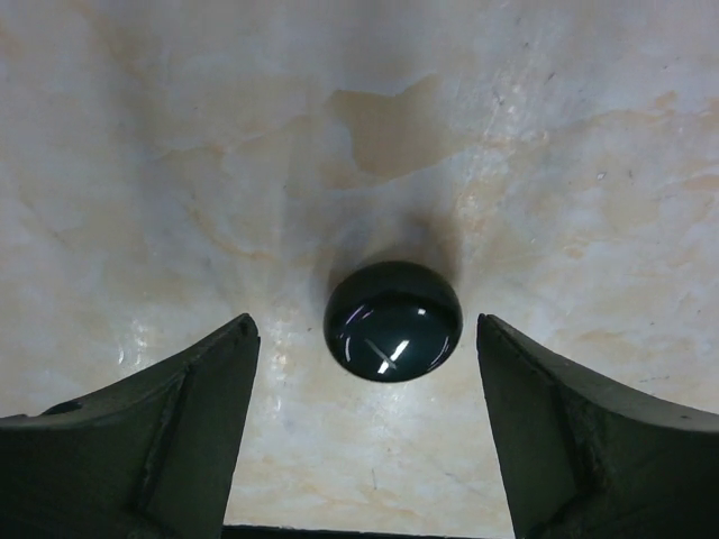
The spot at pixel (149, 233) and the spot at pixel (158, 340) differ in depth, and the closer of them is the spot at pixel (149, 233).
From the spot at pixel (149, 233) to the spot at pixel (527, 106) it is 12 cm.
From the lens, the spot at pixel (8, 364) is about 17 cm away.
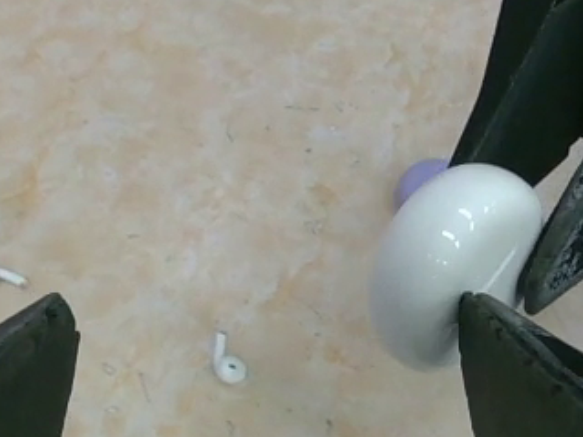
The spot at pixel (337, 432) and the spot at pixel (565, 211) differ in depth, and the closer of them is the spot at pixel (565, 211).
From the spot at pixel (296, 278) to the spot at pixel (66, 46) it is 28 cm.
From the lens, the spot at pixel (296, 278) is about 44 cm away.
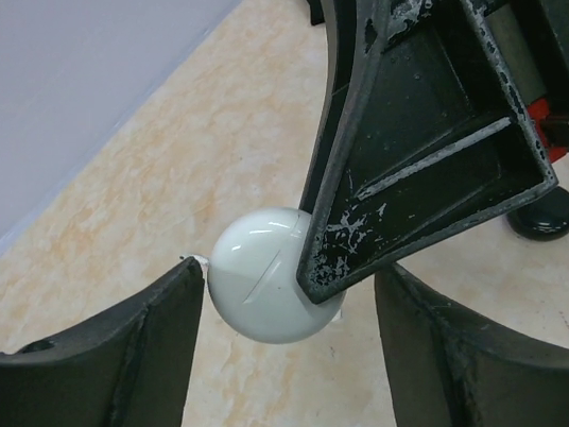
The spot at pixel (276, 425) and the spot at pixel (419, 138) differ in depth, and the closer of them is the spot at pixel (419, 138).
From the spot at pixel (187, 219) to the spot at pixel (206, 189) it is 4 cm.
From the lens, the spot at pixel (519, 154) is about 12 cm away.
